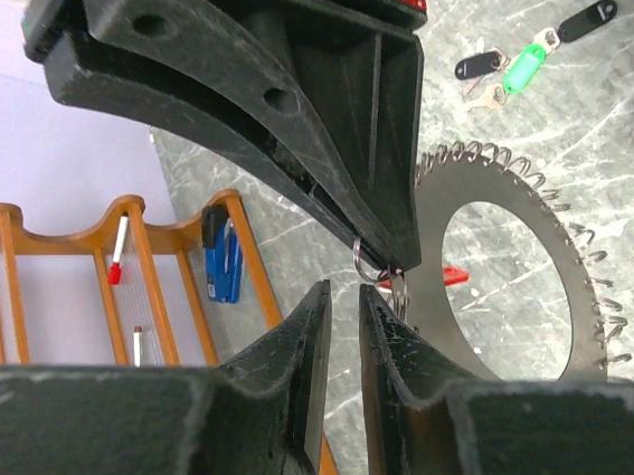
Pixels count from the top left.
Forward gap along the gripper's pointing direction between gripper tips and the green key at (532, 57)? A rough figure will do.

32 centimetres in the pointing direction.

Which way to the green key at (532, 57) from the tool tip, left or right?

Should be right.

